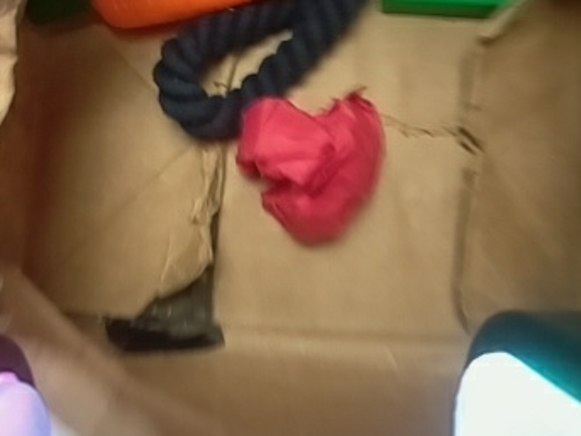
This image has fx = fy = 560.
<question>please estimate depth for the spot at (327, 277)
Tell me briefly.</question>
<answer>The spot at (327, 277) sits 24.0 cm from the camera.</answer>
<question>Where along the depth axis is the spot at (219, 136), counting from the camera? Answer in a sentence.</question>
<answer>The photo places the spot at (219, 136) at a depth of 22.9 cm.</answer>
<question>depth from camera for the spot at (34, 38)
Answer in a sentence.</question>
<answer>Seen from the camera, the spot at (34, 38) lies at a depth of 22.6 cm.</answer>
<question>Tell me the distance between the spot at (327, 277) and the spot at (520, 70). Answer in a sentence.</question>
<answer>As the crow flies, the spot at (327, 277) to the spot at (520, 70) is 12.2 cm.</answer>
